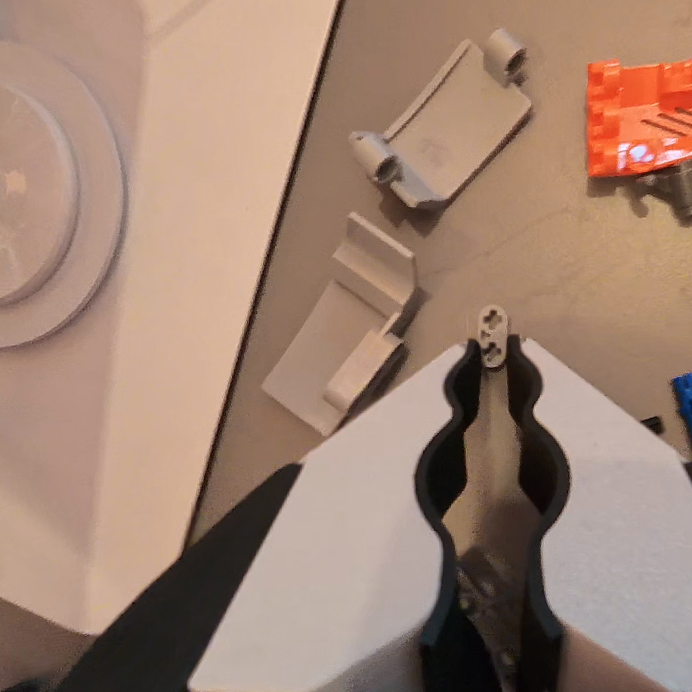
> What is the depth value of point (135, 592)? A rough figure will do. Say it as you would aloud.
nineteen centimetres
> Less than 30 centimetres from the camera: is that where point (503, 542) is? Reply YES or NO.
YES
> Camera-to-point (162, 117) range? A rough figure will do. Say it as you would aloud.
nineteen centimetres
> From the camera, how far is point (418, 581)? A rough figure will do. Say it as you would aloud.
seven centimetres
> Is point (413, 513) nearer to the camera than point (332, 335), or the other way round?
point (413, 513)
